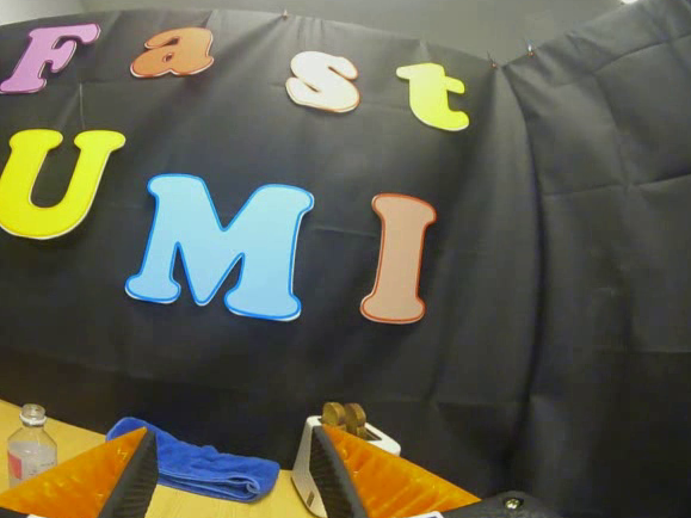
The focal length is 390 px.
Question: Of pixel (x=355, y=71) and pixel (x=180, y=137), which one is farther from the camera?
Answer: Pixel (x=355, y=71) is more distant.

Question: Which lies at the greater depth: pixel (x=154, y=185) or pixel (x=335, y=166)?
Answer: The farther one is pixel (x=335, y=166).

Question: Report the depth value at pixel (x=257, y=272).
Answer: 29.2 inches from the camera.

